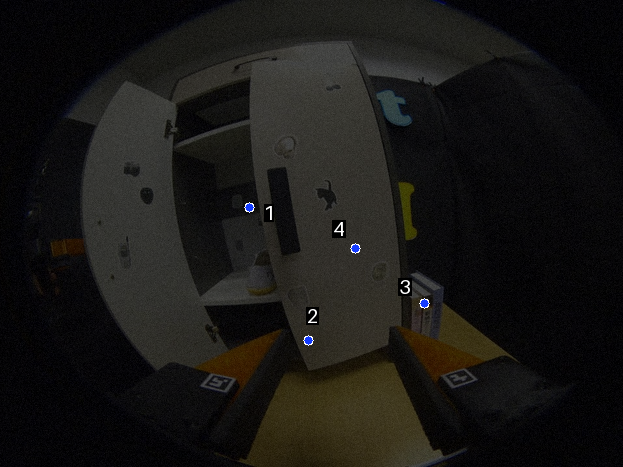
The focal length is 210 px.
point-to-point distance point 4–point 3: 30.4 centimetres
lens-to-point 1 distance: 70.5 centimetres
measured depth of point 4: 38.3 centimetres
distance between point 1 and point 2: 52.1 centimetres
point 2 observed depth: 39.1 centimetres
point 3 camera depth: 47.6 centimetres
